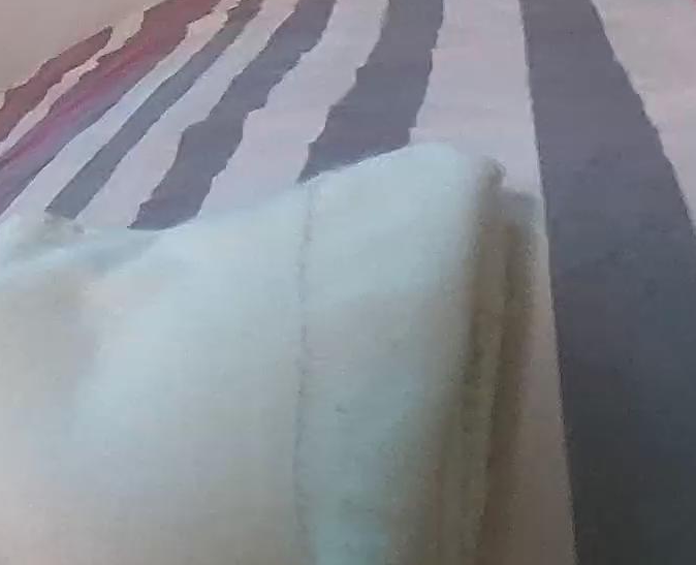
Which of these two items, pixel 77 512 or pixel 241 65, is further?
pixel 241 65

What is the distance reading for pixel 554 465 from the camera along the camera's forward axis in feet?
0.548

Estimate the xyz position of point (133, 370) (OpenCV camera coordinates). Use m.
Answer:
(-0.060, 0.022, 0.207)

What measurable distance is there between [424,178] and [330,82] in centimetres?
25.3

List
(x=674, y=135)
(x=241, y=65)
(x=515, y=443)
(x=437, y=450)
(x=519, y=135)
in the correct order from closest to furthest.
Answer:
(x=437, y=450), (x=515, y=443), (x=674, y=135), (x=519, y=135), (x=241, y=65)

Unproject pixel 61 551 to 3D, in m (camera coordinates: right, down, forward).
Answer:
(-0.073, 0.062, 0.172)

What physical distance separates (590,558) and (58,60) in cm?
114.1

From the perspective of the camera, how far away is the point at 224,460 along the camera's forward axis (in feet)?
0.569

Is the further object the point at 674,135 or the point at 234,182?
the point at 234,182

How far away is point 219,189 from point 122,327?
156mm

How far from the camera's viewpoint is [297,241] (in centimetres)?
22.2

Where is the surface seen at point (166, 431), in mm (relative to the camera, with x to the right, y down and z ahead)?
(-46, 35, 185)

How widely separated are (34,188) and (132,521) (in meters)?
0.418

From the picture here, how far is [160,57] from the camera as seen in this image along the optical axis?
76.0 cm

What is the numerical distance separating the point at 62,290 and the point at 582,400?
170 mm

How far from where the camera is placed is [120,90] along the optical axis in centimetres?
69.4

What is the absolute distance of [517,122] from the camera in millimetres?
328

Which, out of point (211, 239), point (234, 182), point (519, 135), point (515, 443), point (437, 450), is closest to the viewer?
point (437, 450)

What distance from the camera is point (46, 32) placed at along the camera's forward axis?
1.129 metres

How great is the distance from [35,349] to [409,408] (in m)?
0.134

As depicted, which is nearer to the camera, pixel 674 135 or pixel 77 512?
pixel 77 512

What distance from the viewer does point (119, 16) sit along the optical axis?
3.645 ft

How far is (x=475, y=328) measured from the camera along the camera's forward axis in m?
0.191
